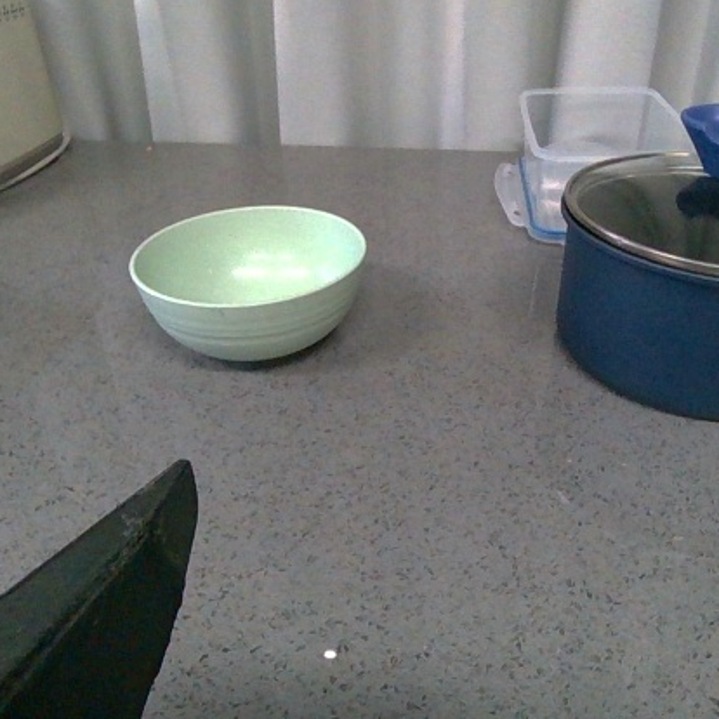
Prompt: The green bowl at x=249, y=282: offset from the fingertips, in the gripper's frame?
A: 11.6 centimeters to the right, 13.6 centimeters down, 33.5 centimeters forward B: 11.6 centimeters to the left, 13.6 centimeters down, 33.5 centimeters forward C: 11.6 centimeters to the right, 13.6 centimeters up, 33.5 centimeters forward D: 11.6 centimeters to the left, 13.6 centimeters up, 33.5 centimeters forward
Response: B

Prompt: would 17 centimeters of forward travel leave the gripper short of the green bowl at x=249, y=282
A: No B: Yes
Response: B

